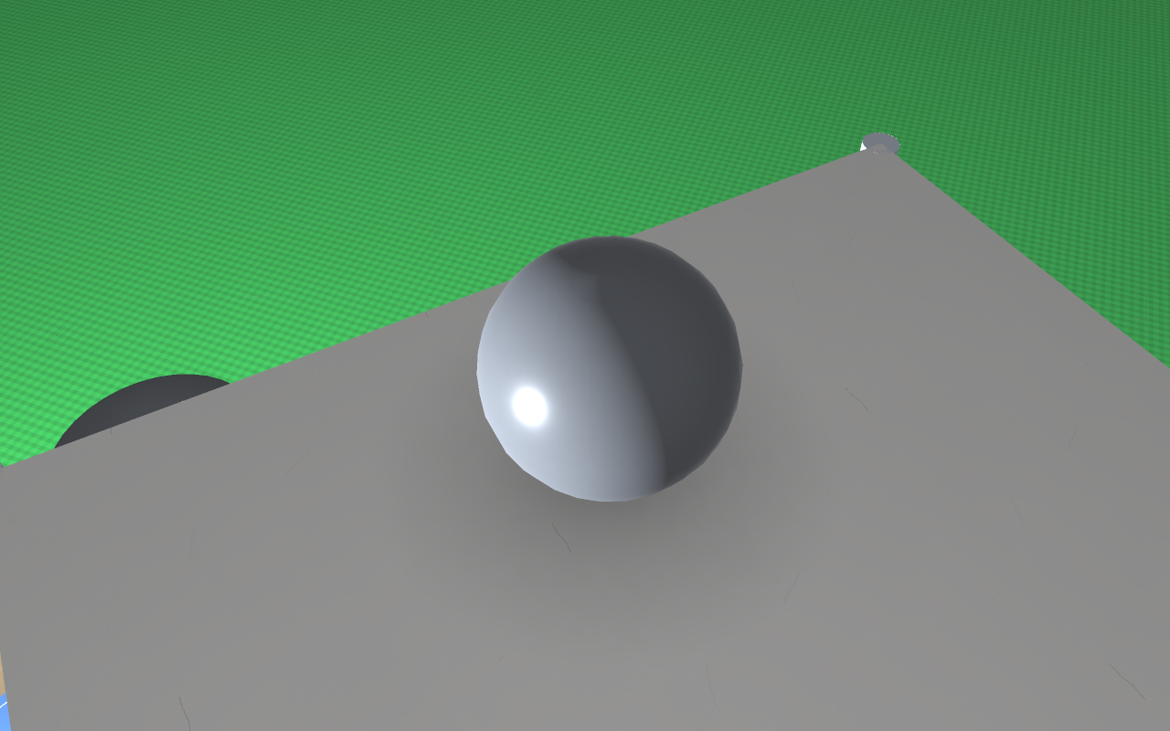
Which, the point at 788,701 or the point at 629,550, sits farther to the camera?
the point at 629,550

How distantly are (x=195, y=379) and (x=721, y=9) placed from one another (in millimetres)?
1005

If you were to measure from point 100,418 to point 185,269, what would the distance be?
0.781 feet

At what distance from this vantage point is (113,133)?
51.73 inches

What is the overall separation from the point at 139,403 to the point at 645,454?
0.892 m

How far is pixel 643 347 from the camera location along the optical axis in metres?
0.210

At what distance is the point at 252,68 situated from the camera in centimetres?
142.1

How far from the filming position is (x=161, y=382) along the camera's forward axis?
987 mm

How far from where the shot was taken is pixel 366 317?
1.071 m

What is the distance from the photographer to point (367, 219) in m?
1.185

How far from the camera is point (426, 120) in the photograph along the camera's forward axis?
1328mm

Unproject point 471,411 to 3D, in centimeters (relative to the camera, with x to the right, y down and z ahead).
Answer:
(-3.3, 1.3, 27.7)

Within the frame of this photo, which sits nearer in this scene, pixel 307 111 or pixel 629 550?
pixel 629 550

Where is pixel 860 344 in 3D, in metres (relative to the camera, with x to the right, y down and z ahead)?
(0.084, -0.007, 0.293)

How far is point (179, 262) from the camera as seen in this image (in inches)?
44.72

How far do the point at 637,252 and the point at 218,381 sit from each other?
0.857 meters

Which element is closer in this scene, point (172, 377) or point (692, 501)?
point (692, 501)

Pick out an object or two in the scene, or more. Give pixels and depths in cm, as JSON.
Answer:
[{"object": "ball", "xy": [610, 368], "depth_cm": 20.9}]
